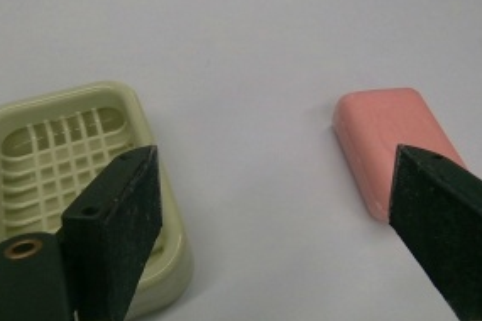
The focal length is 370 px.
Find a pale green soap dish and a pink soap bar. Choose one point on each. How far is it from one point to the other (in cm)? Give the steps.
Pale green soap dish: at (48, 139), depth ≈ 20.3 cm
Pink soap bar: at (384, 119), depth ≈ 20.8 cm
Difference in the image plane ≈ 18.9 cm
Depth difference = 20.8 - 20.3 = 0.5 cm
Straight-line distance = √(difference in the image plane² + depth difference²) = √(18.9² + 0.5²) = 18.9 cm
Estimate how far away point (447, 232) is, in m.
0.078
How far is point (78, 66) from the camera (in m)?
0.261
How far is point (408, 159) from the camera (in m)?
0.092
